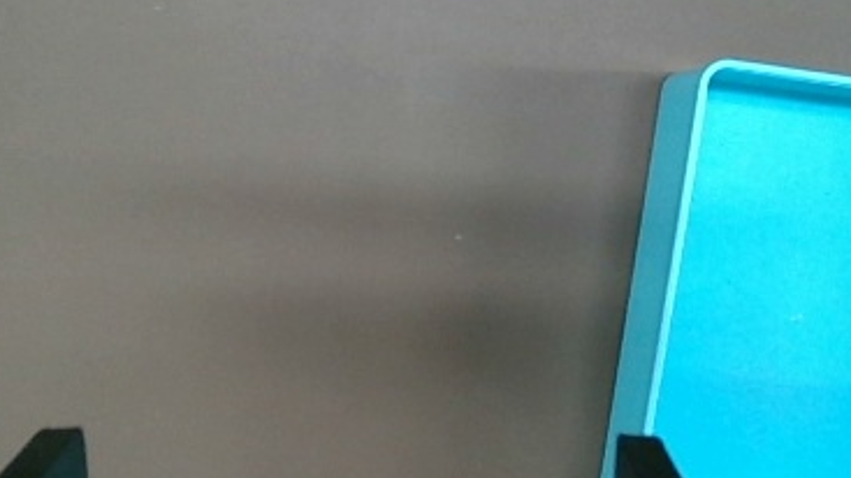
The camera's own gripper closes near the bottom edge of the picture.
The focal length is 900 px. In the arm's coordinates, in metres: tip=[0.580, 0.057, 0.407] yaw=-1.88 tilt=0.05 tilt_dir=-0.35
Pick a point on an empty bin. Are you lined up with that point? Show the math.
Empty bin: pixel (645, 293)
Where the gripper would land: (394, 185)
Offset right in the image ≈ 0.149 m
Offset up in the image ≈ -0.063 m
Image right, in the arm's axes = (cos(yaw), sin(yaw)) = (cos(-1.88), sin(-1.88)) = (-0.304, -0.953)
Image up, in the arm's axes = (-sin(yaw), cos(yaw)) = (0.953, -0.304)
Move = offset right × image right + offset up × image up = 0.149 × (-0.304, -0.953) + (-0.063) × (0.953, -0.304) = (-0.105, -0.123) m
New position = tip + move = (0.580, 0.057) + (-0.105, -0.123) = (0.475, -0.066) m
Distance to move = √((-0.105)² + (-0.123)²) = 0.162 m
Lined up (within 0.02 m)? 0.162 ≥ 0.02, so no
